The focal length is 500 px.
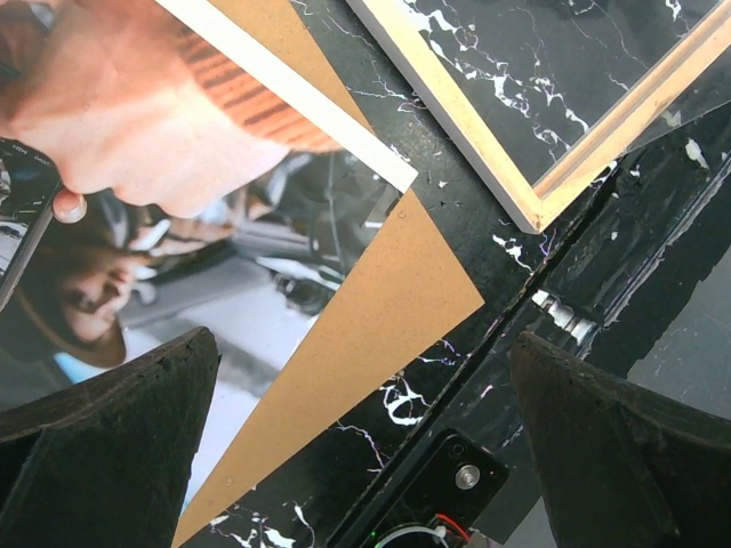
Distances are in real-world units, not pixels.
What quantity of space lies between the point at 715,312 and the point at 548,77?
0.818ft

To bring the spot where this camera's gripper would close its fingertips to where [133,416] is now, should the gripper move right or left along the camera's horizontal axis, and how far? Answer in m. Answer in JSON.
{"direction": "left", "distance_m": 0.045}

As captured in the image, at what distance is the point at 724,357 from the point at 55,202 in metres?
0.515

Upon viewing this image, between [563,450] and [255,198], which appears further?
[255,198]

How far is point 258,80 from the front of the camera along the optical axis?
0.908 ft

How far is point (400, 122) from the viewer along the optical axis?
0.306 metres

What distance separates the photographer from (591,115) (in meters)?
0.339

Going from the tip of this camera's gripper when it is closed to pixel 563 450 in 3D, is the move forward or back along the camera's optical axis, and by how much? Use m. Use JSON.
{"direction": "back", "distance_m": 0.040}

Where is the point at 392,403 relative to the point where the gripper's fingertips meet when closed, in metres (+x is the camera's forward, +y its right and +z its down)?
(0.195, 0.020, 0.071)

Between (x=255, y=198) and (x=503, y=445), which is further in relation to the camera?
(x=503, y=445)

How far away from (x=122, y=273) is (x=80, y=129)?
0.079 m

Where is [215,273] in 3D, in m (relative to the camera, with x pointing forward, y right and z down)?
(0.292, -0.088, 0.000)

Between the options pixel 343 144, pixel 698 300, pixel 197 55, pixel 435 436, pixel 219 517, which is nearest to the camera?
pixel 197 55

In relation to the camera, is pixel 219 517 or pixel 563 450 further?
pixel 219 517

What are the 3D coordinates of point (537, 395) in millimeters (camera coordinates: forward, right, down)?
(126, 44, 31)

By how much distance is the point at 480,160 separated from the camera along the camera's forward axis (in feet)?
1.021

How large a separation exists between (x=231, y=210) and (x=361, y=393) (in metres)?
0.146

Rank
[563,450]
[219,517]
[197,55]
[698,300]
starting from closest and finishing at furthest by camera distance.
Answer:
[563,450], [197,55], [219,517], [698,300]

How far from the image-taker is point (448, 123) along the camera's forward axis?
1.006 feet

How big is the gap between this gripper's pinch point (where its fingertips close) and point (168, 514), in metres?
0.068

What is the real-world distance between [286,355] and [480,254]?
14.7 centimetres

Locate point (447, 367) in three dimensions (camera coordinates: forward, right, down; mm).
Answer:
(350, 58, 66)

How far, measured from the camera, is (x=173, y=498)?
117mm

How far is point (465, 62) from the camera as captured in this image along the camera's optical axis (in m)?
0.310

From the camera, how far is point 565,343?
37.5cm

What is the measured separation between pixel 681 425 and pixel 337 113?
9.97 inches

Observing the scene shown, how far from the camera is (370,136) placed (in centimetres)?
29.9
